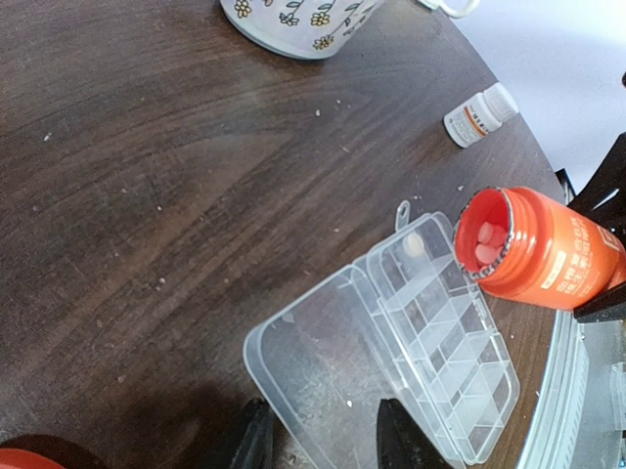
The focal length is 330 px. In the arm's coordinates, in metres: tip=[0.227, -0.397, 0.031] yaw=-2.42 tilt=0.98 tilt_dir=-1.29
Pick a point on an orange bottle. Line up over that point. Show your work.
Orange bottle: at (558, 258)
Spot straight below the gripper: (293, 410)
Offset right in the picture ~ 0.082 m
Offset up in the picture ~ 0.052 m
Picture right, in the arm's axes = (cos(yaw), sin(yaw)) = (cos(-2.42), sin(-2.42)) = (-0.751, -0.661)
Picture up, in the arm's axes = (-sin(yaw), cos(yaw)) = (0.661, -0.751)
Move = offset right * picture right + offset up * picture up = 0.082 * (-0.751, -0.661) + 0.052 * (0.661, -0.751) = (-0.027, -0.093) m
Goal = tip + move = (0.227, -0.397) + (-0.027, -0.093) = (0.200, -0.490) m
Distance to move = sqrt((-0.027)**2 + (-0.093)**2) = 0.097 m
Already lined up (within 0.02 m)? 0.097 >= 0.02, so no
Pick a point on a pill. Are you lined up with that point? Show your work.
Pill: at (485, 232)
Spot straight below the gripper: (293, 410)
Offset right in the picture ~ 0.063 m
Offset up in the picture ~ 0.068 m
Picture right, in the arm's axes = (cos(yaw), sin(yaw)) = (cos(-2.42), sin(-2.42)) = (-0.751, -0.661)
Picture up, in the arm's axes = (-sin(yaw), cos(yaw)) = (0.661, -0.751)
Move = offset right * picture right + offset up * picture up = 0.063 * (-0.751, -0.661) + 0.068 * (0.661, -0.751) = (-0.002, -0.093) m
Goal = tip + move = (0.227, -0.397) + (-0.002, -0.093) = (0.225, -0.490) m
Distance to move = sqrt((-0.002)**2 + (-0.093)**2) = 0.093 m
Lined up (within 0.02 m)? 0.093 >= 0.02, so no
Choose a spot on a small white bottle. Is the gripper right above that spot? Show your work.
Small white bottle: at (487, 109)
Spot straight below the gripper: (293, 410)
Offset right in the picture ~ 0.131 m
Offset up in the picture ~ 0.194 m
Picture right, in the arm's axes = (cos(yaw), sin(yaw)) = (cos(-2.42), sin(-2.42)) = (-0.751, -0.661)
Picture up, in the arm's axes = (-sin(yaw), cos(yaw)) = (0.661, -0.751)
Move = offset right * picture right + offset up * picture up = 0.131 * (-0.751, -0.661) + 0.194 * (0.661, -0.751) = (0.030, -0.232) m
Goal = tip + move = (0.227, -0.397) + (0.030, -0.232) = (0.257, -0.629) m
Distance to move = sqrt(0.030**2 + (-0.232)**2) = 0.234 m
Lined up (within 0.02 m)? 0.234 >= 0.02, so no
